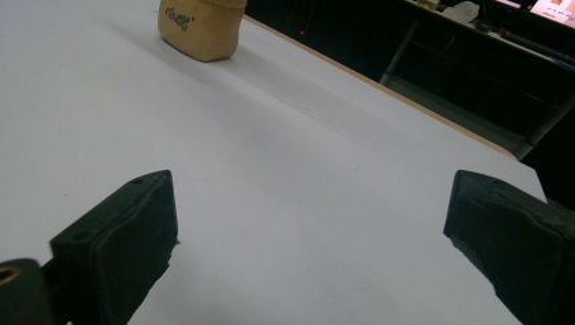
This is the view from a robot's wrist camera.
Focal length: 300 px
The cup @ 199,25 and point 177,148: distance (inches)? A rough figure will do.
Around 6in.
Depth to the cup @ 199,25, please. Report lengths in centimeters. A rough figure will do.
Around 28cm.
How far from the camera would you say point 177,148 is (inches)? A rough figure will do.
Around 8in.
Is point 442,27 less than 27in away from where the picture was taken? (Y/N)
N.
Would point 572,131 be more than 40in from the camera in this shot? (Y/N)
Y.
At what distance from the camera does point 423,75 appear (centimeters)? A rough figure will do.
Around 162cm.
